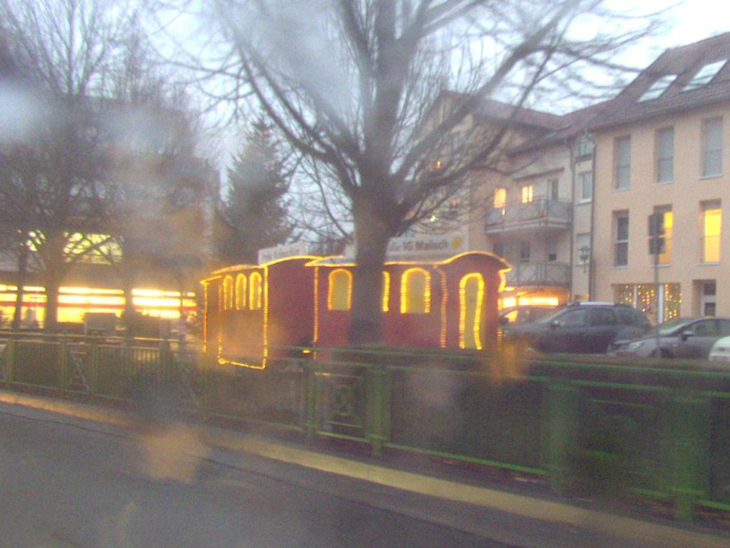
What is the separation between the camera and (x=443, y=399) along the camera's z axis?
6174 millimetres

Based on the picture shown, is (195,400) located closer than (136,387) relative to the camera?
Yes

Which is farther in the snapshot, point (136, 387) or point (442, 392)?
point (136, 387)

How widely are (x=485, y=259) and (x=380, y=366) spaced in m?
5.55

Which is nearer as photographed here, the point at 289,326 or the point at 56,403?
the point at 56,403

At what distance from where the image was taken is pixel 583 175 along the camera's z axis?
3175 cm

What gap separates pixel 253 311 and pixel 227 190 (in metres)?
10.7

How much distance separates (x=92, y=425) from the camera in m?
9.46

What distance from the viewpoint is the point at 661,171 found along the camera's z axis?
85.4ft

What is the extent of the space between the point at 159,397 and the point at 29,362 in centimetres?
449

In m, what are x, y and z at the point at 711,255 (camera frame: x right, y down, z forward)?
(12.23, -0.67, 23.99)

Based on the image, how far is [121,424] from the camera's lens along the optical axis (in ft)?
31.3

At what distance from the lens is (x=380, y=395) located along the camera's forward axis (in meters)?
6.75

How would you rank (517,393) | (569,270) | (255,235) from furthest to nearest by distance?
(569,270) > (255,235) > (517,393)

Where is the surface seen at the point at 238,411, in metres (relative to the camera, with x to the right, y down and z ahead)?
(-1.46, 1.58, 8.87)

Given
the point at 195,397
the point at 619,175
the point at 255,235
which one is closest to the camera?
the point at 195,397

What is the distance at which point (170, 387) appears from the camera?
969 centimetres

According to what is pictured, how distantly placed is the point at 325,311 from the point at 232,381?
3807mm

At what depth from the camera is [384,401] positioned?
6.71m

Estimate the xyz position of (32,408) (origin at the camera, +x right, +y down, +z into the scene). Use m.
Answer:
(-4.80, 1.92, 11.43)

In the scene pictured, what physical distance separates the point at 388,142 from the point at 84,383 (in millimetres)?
6693

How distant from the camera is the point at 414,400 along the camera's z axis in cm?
646

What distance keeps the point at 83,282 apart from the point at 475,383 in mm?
41832
